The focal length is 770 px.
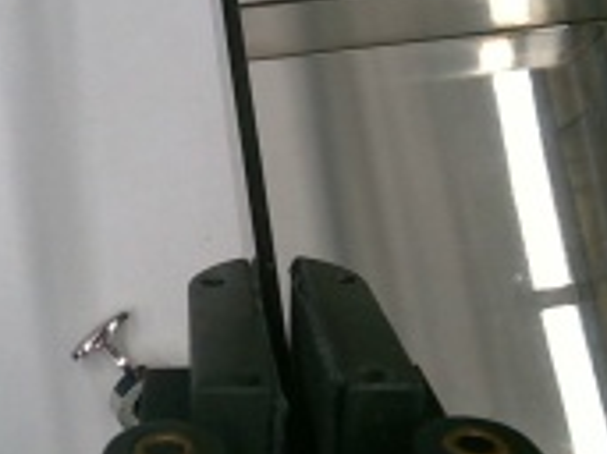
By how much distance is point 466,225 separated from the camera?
0.674 ft

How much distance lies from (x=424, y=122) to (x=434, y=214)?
2.5cm

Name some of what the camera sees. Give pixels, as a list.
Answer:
- box lid (246, 111)

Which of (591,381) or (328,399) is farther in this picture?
(591,381)

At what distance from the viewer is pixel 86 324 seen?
0.19 meters

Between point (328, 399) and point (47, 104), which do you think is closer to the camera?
point (328, 399)

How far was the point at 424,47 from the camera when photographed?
0.21 metres

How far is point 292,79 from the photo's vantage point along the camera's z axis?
20.8 cm

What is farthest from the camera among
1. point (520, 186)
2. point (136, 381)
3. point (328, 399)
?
point (520, 186)

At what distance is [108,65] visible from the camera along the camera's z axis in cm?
20.4

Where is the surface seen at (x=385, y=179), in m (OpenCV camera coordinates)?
(0.020, -0.012, 0.206)

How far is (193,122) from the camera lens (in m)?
0.20

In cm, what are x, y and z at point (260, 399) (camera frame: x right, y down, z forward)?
(-0.4, 1.7, 7.7)

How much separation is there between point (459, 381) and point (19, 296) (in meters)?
0.11

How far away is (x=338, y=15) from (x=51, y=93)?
0.08 meters

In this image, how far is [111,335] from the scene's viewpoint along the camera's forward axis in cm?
19.1

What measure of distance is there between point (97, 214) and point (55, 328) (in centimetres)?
3.1

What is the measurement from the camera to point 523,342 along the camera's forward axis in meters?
0.20
